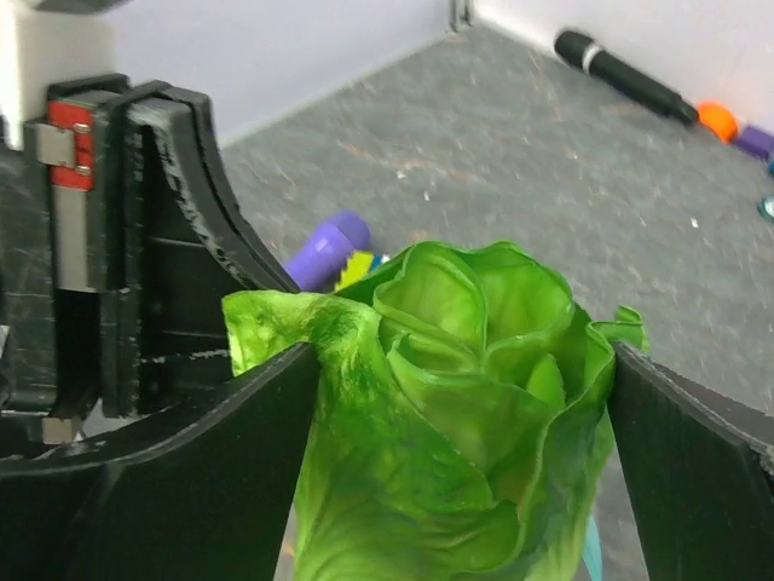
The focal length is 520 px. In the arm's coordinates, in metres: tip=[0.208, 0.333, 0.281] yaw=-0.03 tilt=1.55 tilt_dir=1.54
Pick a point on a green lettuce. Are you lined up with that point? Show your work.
Green lettuce: at (462, 441)
Going straight down, the gripper lands at: (459, 350)
Offset right in the picture ≈ 0.001 m
Offset up in the picture ≈ -0.029 m
Picture right, in the arm's axes = (cos(yaw), sin(yaw)) = (cos(-0.03), sin(-0.03)) = (1.000, -0.030)
Picture up, in the arm's axes = (-sin(yaw), cos(yaw)) = (0.030, 1.000)
Move = offset right · picture right + offset up · picture up = 0.001 · (1.000, -0.030) + (-0.029) · (0.030, 1.000) = (0.000, -0.029) m
Goal = tip + move = (0.208, 0.333) + (0.000, -0.029) = (0.208, 0.304) m
Distance to move = √(0.000² + (-0.029)²) = 0.029 m
Lined up (within 0.02 m)? 0.029 ≥ 0.02, so no
